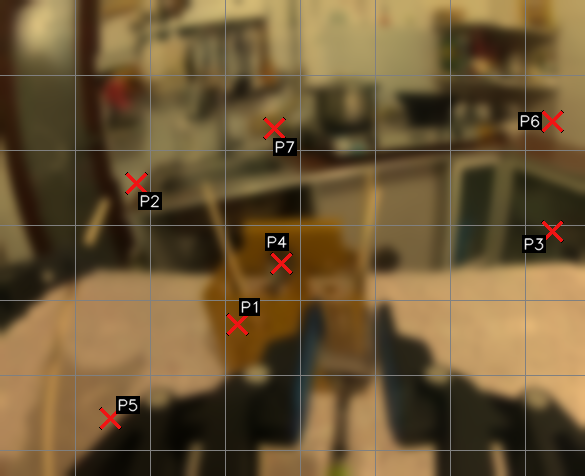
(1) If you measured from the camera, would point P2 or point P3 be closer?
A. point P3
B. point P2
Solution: A
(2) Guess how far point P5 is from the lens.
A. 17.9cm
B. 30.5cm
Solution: B
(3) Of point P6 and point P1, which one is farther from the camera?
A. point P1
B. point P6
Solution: B
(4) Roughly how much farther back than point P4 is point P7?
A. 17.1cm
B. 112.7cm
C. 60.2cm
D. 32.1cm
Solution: B
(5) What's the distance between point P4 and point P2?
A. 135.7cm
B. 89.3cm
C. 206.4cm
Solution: A
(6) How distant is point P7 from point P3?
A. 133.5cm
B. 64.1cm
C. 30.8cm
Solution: A
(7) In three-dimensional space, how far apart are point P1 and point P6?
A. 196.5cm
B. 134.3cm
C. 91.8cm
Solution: A
